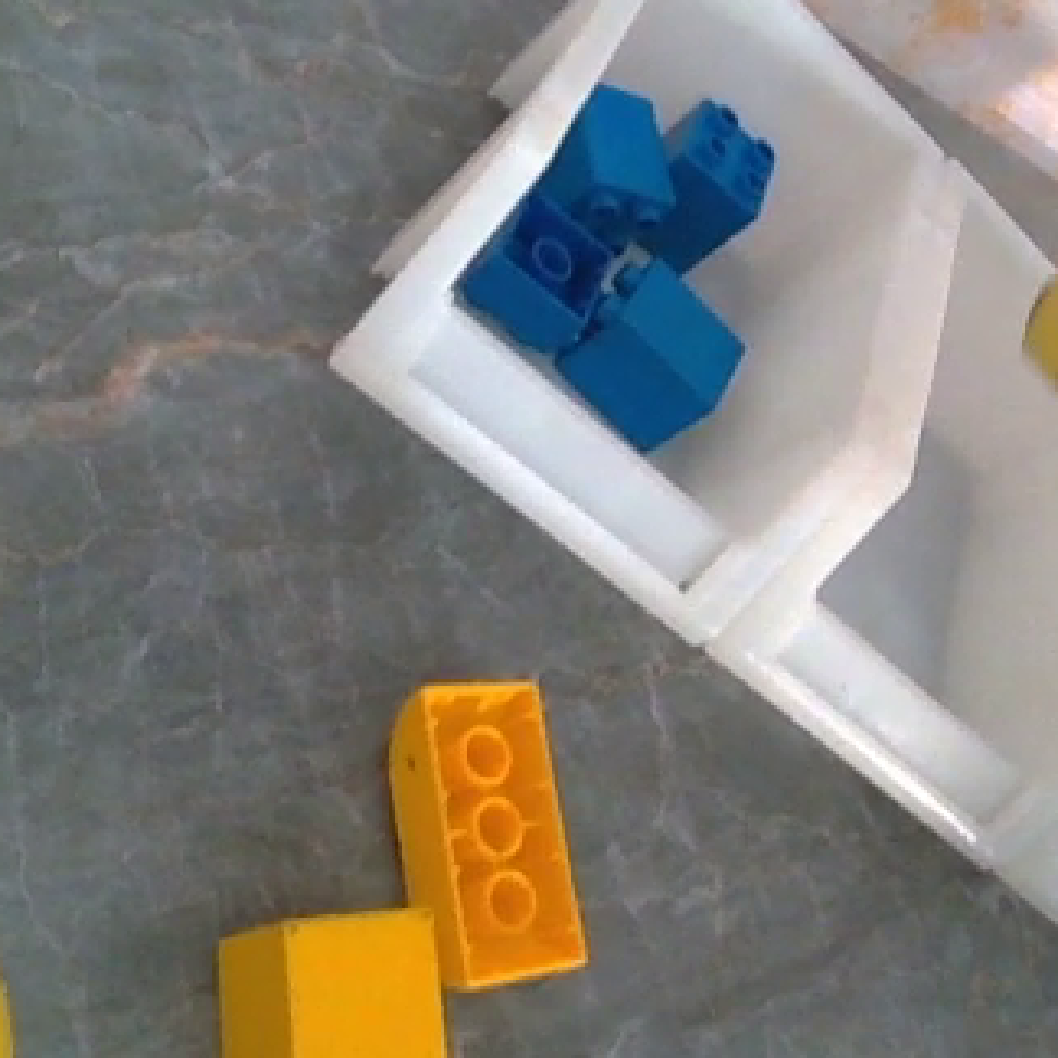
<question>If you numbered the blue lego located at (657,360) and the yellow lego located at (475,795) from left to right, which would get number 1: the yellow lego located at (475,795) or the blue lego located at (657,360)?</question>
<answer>the yellow lego</answer>
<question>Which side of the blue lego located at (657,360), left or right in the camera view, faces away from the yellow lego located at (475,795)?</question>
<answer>right</answer>
